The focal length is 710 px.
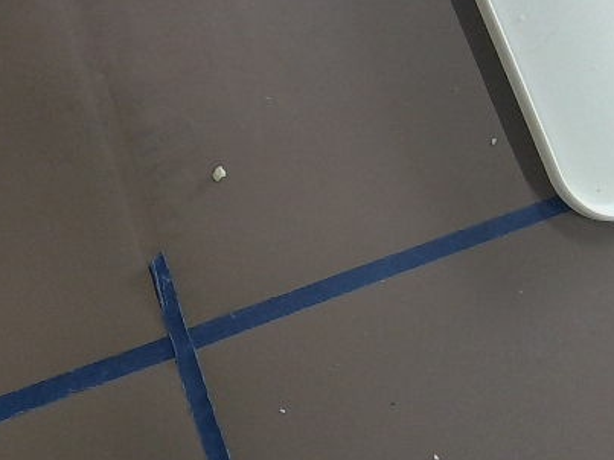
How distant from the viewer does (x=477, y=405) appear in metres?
0.35

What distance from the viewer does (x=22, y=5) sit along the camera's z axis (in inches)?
12.25

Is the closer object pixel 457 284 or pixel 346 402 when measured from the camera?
pixel 346 402

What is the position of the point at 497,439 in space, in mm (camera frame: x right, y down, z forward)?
(91, 100, 356)

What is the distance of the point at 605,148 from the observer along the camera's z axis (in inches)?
15.58

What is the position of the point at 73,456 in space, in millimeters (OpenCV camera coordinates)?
(-97, 94, 296)

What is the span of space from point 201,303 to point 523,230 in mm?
171

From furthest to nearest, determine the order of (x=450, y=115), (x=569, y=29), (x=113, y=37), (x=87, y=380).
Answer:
(x=569, y=29) > (x=450, y=115) > (x=113, y=37) > (x=87, y=380)

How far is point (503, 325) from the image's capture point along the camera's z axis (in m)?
0.36

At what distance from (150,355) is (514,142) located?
217 mm

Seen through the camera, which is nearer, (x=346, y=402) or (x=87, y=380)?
(x=87, y=380)

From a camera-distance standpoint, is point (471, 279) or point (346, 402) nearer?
point (346, 402)

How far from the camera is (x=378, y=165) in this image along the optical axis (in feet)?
1.17

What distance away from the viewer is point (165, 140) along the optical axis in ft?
1.06

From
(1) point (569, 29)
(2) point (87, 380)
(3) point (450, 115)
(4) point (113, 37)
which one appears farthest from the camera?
(1) point (569, 29)

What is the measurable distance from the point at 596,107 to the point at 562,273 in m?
0.10

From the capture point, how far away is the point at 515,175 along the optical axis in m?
0.38

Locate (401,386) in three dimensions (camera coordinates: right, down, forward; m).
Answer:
(0.044, 0.073, 0.344)

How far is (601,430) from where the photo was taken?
374 millimetres

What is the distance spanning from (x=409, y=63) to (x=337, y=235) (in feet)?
0.33

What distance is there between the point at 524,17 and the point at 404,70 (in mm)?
81

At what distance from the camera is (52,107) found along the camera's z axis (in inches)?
12.20

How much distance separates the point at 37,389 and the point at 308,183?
152 mm
